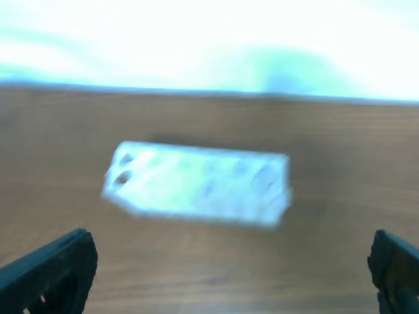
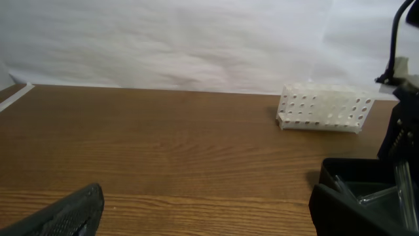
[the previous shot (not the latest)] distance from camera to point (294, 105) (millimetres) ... 411
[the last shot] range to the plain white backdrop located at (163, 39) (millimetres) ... 566
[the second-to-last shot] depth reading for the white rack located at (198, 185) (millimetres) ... 286
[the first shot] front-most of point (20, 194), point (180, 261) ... point (180, 261)
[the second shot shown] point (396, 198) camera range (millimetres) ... 315
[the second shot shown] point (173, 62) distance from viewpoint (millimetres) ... 598
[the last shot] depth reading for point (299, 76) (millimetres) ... 608
